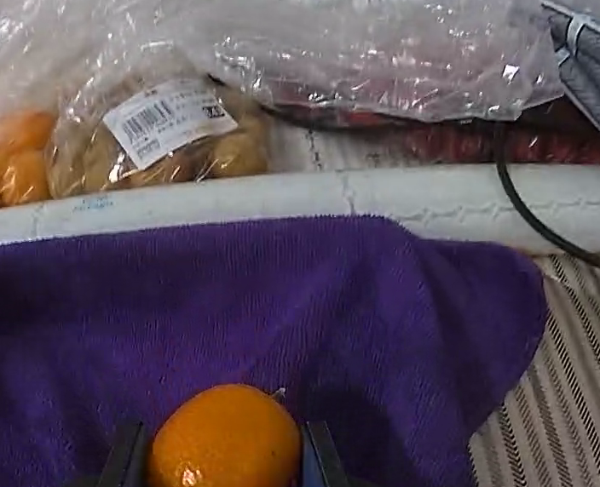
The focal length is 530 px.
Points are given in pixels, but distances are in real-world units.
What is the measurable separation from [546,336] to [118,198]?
0.562 ft

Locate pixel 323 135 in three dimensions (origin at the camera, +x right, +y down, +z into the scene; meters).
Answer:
(0.012, -0.053, 0.257)

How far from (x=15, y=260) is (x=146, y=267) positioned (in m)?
0.05

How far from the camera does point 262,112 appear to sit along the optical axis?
0.844ft

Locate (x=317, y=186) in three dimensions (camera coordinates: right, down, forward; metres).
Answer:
(0.007, -0.021, 0.193)

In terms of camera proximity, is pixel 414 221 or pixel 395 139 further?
pixel 395 139

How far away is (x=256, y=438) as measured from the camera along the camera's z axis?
0.339ft

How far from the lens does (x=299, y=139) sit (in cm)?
25.4

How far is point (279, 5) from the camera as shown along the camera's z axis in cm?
24.0

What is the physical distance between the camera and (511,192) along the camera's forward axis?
0.19 metres

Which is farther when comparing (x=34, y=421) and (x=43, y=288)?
(x=43, y=288)

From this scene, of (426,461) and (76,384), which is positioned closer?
(426,461)

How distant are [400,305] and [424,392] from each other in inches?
1.13

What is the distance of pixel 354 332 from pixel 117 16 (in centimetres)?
21.3

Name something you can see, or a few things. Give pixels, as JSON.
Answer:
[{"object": "black cable", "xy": [555, 237]}]

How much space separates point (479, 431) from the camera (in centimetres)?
15.4

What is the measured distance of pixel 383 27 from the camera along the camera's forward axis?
0.23 meters

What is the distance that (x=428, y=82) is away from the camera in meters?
0.20
